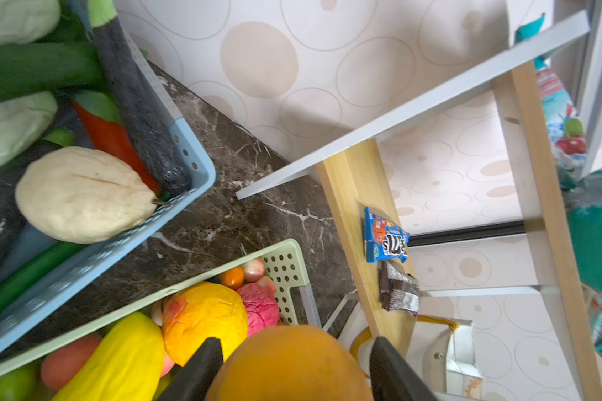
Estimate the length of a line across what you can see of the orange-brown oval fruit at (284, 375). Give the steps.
Actual span ≈ 4.4 cm
Edge pixels: (216, 376), (363, 375)
Span in pixels = √((363 − 216)² + (376 − 375)²) = 147 px
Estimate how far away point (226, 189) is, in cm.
35.8
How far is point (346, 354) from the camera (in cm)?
7.5
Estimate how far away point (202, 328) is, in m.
0.191
